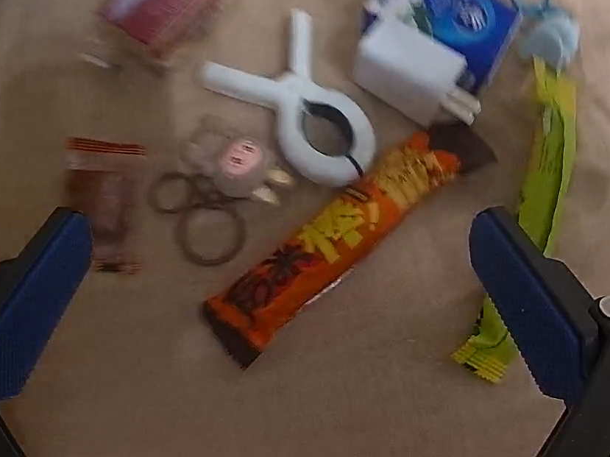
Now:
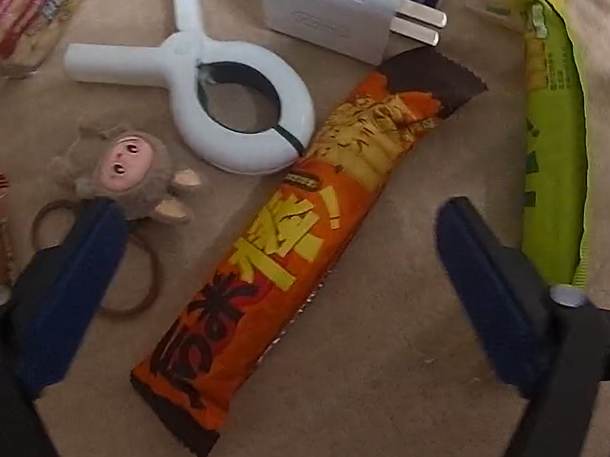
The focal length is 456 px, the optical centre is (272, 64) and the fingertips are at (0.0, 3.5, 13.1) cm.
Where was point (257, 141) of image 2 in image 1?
[333, 162]
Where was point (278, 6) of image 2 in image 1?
[366, 73]
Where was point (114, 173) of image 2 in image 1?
[233, 163]
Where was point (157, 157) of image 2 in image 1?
[264, 158]
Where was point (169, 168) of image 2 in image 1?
[268, 166]
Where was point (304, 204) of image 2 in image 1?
[356, 210]
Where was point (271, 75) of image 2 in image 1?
[351, 119]
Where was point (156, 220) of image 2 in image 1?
[251, 200]
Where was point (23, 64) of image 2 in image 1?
[165, 66]
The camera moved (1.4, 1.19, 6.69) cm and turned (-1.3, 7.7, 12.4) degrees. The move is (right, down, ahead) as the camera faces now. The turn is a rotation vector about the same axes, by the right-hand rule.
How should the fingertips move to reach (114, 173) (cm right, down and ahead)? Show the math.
In image 1: (233, 163)
Lens distortion: too large to triangulate
Depth ≈ 13.7 cm
Right of the camera ≈ -5.1 cm
Down from the camera ≈ 3.5 cm
Offset = (right, down, depth) - fingertips = (-5.1, 3.5, 13.7) - (0.0, 3.5, 13.1) = (-5.1, 0.0, 0.6) cm
Between the fingers? no
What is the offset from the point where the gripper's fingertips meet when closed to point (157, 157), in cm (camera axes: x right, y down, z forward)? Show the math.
In image 1: (264, 158)
Lens distortion: too large to triangulate
Depth ≈ 14.2 cm
Right of the camera ≈ -3.7 cm
Down from the camera ≈ 3.0 cm
Offset = (right, down, depth) - fingertips = (-3.7, 3.0, 14.2) - (0.0, 3.5, 13.1) = (-3.7, -0.5, 1.1) cm
Between the fingers? maybe
